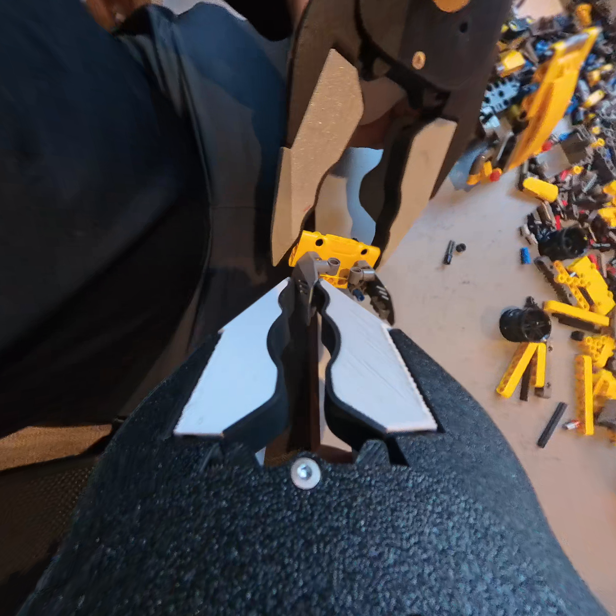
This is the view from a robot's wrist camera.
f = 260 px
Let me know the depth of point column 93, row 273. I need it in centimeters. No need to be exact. Roughly 15 cm
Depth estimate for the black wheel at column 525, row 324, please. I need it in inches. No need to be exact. Roughly 8 in
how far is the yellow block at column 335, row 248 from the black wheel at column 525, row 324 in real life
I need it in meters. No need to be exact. Roughly 0.18 m
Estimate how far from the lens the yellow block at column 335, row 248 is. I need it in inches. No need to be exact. Roughly 6 in
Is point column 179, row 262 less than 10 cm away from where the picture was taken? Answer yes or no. No
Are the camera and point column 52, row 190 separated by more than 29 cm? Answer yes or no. No
